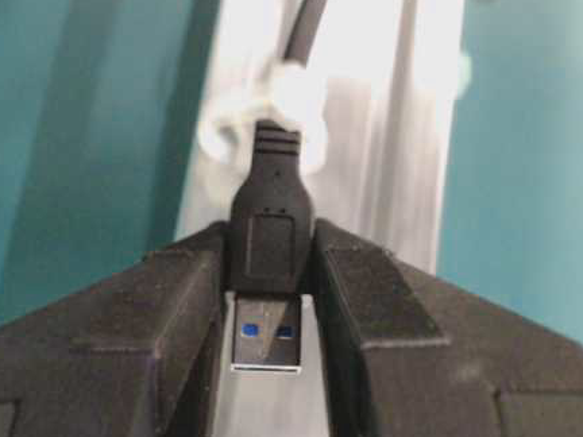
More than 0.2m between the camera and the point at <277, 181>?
No
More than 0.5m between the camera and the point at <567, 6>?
No
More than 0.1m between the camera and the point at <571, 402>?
No
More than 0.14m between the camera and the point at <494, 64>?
Yes
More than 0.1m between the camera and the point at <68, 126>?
Yes
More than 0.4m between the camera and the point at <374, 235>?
No
